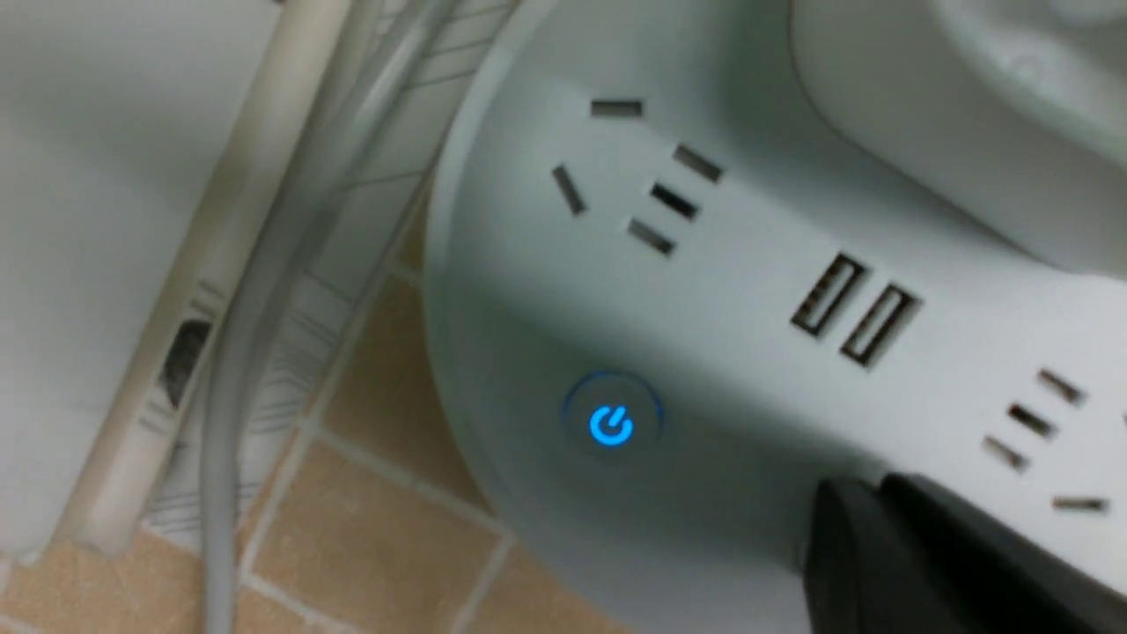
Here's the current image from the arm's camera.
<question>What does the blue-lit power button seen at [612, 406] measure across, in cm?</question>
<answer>1.6 cm</answer>
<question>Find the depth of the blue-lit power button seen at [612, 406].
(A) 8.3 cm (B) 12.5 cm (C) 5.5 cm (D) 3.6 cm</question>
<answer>(B) 12.5 cm</answer>
